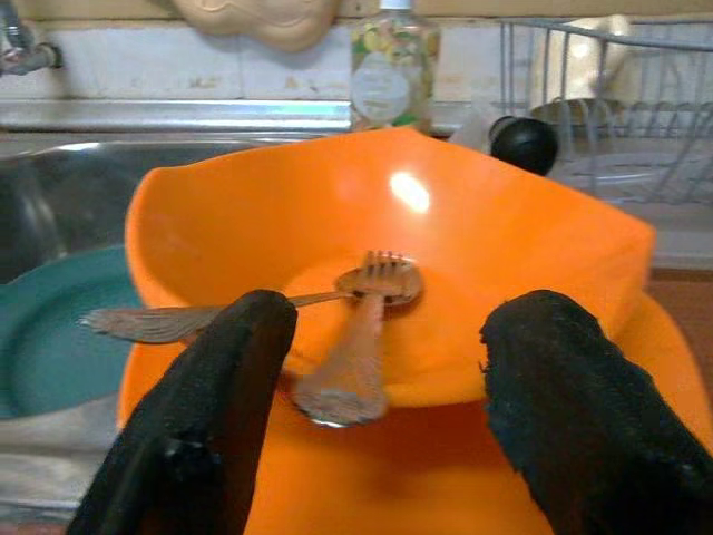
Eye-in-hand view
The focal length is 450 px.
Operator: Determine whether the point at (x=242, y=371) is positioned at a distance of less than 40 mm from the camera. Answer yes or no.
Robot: No.
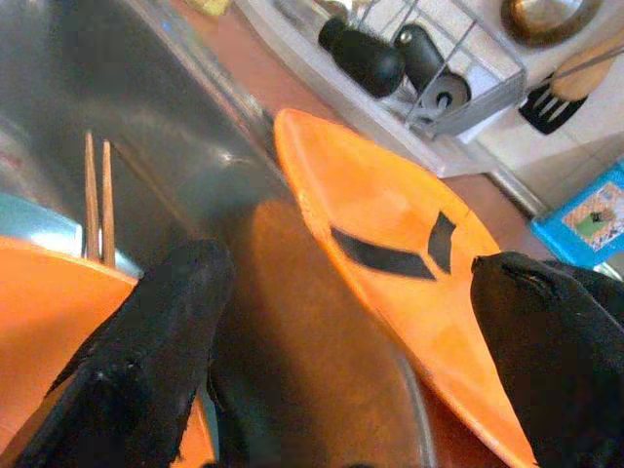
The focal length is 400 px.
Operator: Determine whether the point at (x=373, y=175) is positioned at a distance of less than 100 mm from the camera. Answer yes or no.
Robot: No.
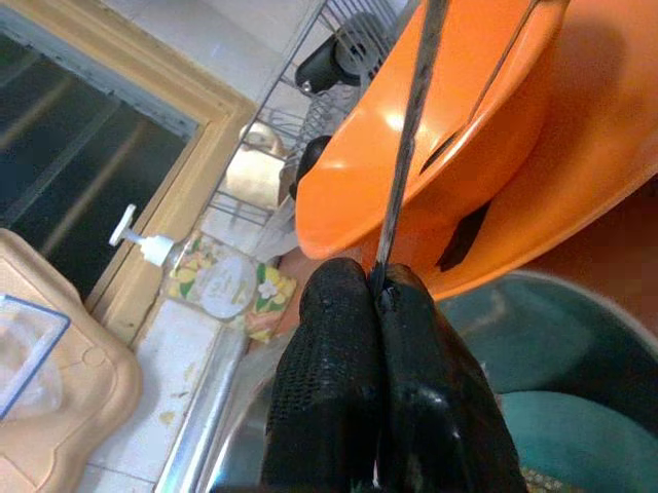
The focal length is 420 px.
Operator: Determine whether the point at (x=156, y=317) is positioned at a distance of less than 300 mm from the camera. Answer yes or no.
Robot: No.
